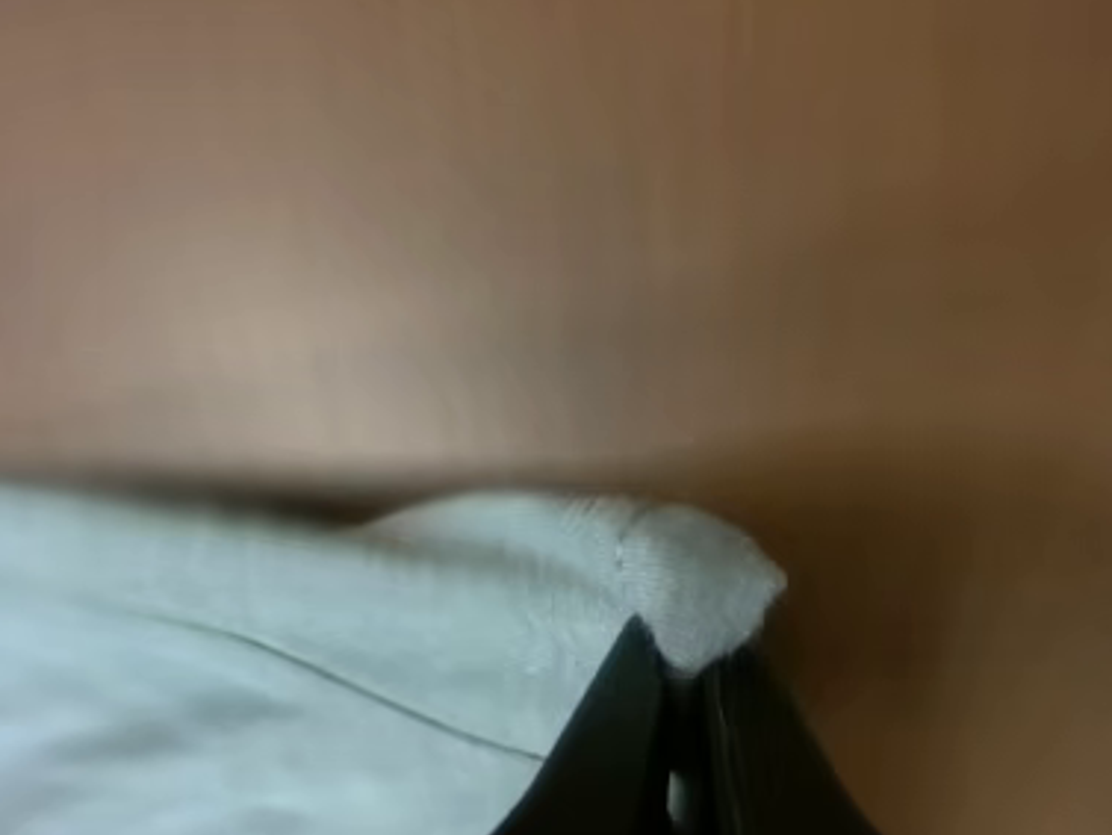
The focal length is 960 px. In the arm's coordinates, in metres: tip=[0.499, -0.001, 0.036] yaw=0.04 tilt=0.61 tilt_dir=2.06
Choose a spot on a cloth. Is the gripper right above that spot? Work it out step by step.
Cloth: at (66, 668)
Where the gripper would land: (764, 597)
Offset right in the picture ≈ -0.125 m
Offset up in the picture ≈ -0.020 m
Picture right, in the arm's axes = (cos(yaw), sin(yaw)) = (cos(0.04), sin(0.04)) = (0.999, 0.040)
Picture up, in the arm's axes = (-sin(yaw), cos(yaw)) = (-0.040, 0.999)
Move = offset right × picture right + offset up × picture up = -0.125 × (0.999, 0.040) + (-0.020) × (-0.040, 0.999) = (-0.124, -0.025) m
Goal = tip + move = (0.499, -0.001) + (-0.124, -0.025) = (0.375, -0.026) m
Length of the move = √((-0.124)² + (-0.025)²) = 0.126 m
Lined up (within 0.02 m)? 0.126 ≥ 0.02, so no
